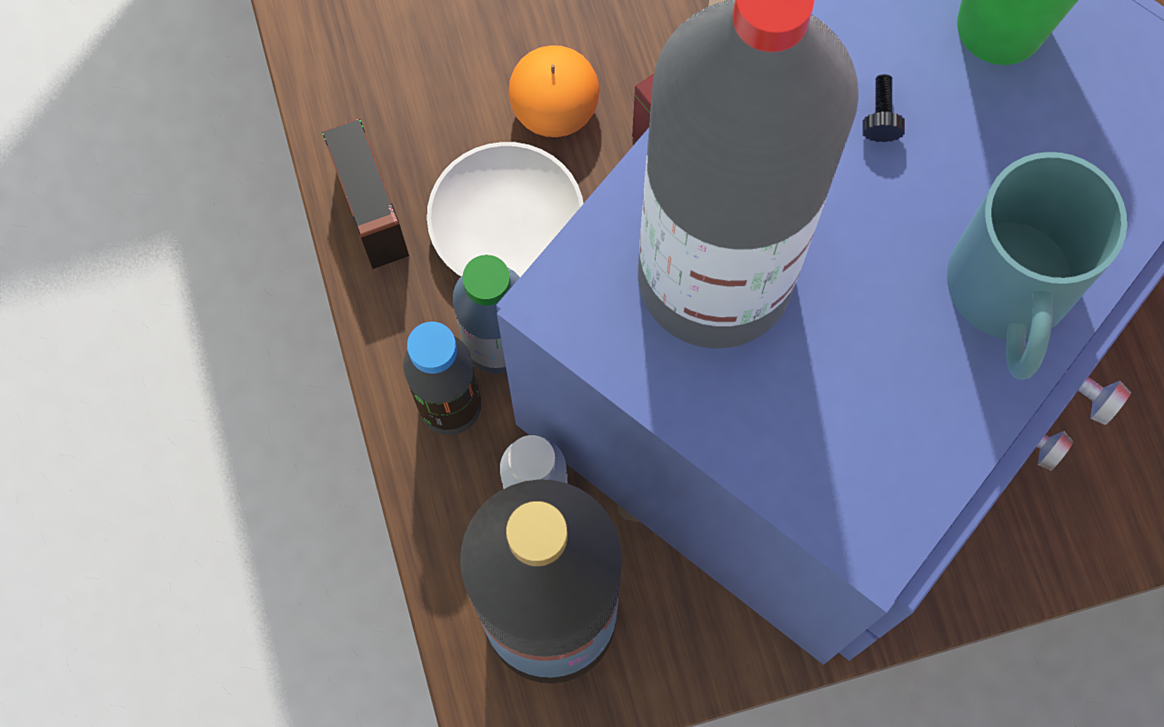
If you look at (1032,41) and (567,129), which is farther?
(567,129)

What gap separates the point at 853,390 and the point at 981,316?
80 mm

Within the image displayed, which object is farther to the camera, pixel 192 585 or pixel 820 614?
pixel 192 585

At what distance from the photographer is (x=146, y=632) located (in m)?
1.88

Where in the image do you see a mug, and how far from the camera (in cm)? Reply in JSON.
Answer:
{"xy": [1044, 236], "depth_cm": 92.5}

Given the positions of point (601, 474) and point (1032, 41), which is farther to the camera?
point (601, 474)

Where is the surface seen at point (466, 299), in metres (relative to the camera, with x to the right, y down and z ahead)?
(-0.075, -0.041, 1.061)

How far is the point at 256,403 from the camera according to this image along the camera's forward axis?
1956 millimetres

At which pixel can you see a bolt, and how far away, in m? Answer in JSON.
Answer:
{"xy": [883, 114], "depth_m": 0.926}

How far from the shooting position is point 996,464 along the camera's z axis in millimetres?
902

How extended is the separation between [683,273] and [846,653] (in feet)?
1.24

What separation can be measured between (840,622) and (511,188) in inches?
16.54

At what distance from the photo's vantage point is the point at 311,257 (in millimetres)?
2009

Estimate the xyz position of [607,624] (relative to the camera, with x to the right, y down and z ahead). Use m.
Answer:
(0.015, 0.155, 0.975)

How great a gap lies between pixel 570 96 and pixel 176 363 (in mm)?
955

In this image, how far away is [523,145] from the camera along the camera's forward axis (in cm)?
118.8

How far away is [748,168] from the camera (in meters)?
0.68

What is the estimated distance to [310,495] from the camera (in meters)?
1.92

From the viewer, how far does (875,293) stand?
92.0 centimetres
